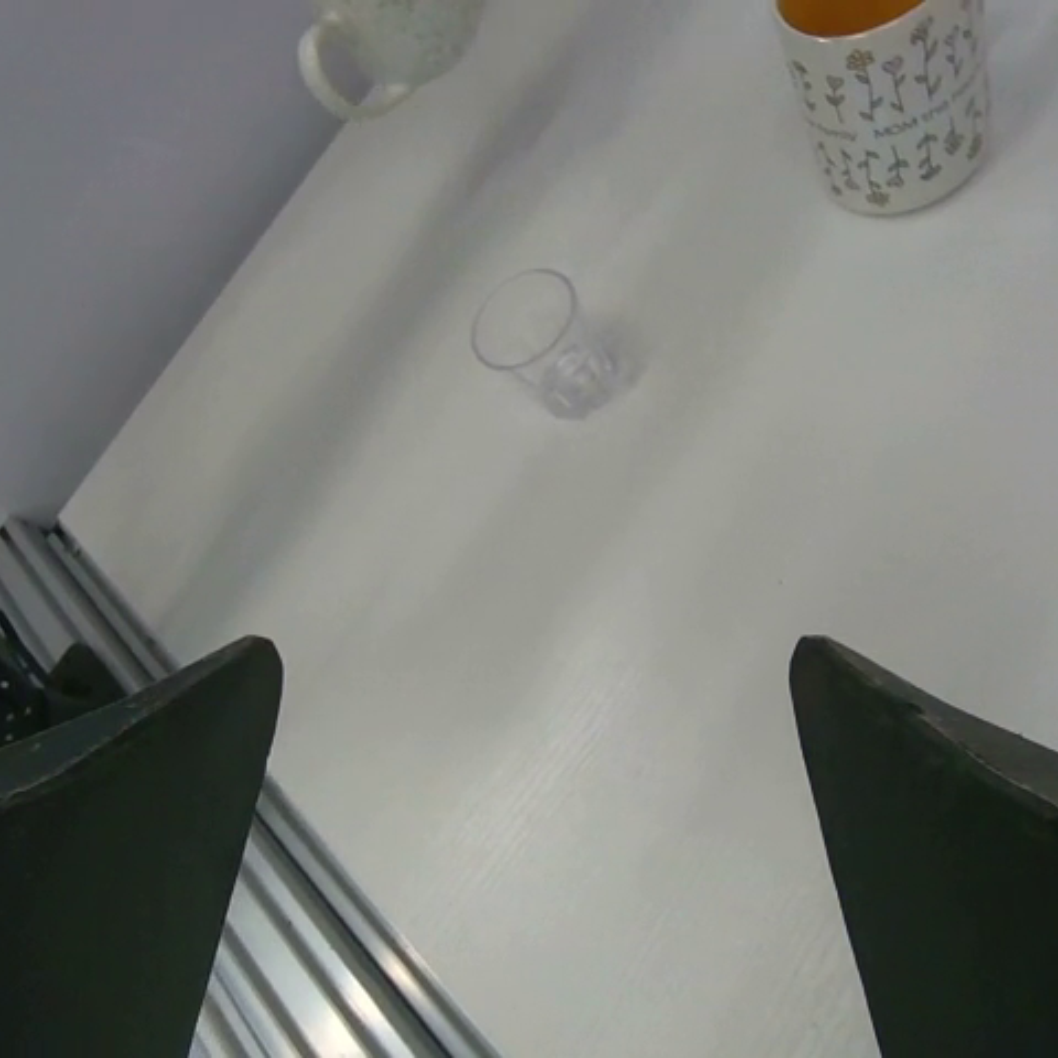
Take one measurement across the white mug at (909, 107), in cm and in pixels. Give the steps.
Actual size ≈ 8.5 cm
Opposite edges: (806, 120), (987, 98)
Size in pixels = √((987 - 806)² + (120 - 98)²) = 182 px
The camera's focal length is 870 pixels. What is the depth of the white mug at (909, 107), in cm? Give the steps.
Depth = focal length × actual size / size in pixels = 870 × 8.5 / 182 = 40.6 cm
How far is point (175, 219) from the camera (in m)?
0.757
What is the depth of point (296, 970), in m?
0.452
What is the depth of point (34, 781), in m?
0.084
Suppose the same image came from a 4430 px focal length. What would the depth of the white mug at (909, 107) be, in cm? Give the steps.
Depth = focal length × actual size / size in pixels = 4430 × 8.5 / 182 = 206.9 cm
